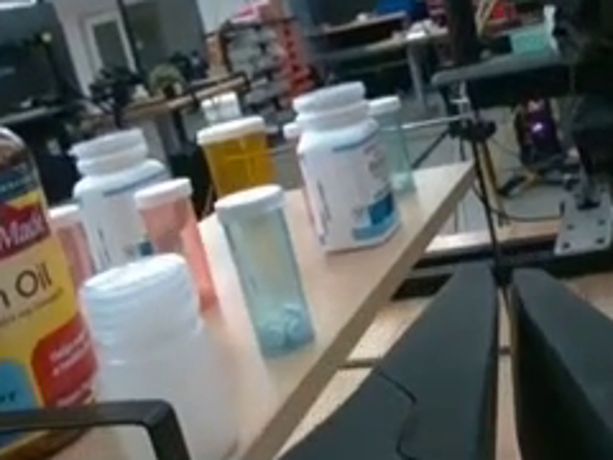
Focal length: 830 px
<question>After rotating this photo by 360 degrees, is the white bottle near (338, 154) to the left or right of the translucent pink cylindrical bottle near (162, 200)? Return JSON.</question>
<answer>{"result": "right"}</answer>
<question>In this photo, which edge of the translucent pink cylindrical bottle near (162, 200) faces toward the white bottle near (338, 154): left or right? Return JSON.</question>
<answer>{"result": "right"}</answer>
